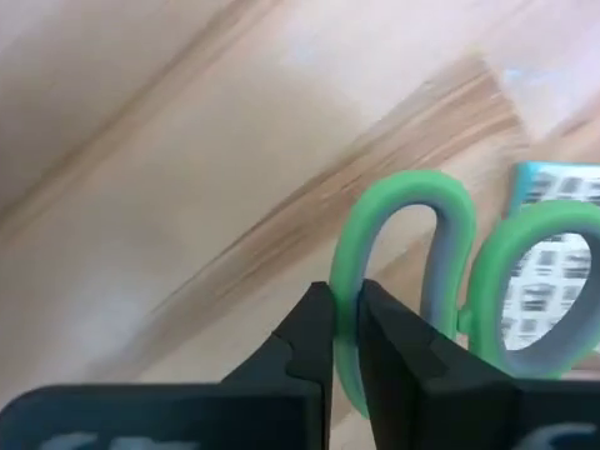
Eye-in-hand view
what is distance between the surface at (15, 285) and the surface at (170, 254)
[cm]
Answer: approx. 5.6 cm
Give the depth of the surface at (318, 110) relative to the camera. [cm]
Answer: approx. 14.6 cm
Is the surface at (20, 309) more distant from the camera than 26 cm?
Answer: nope
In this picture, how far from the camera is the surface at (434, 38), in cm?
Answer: approx. 14.4 cm
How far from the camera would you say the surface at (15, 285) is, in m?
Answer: approx. 0.148 m
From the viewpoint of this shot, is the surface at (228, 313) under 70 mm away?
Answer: nope
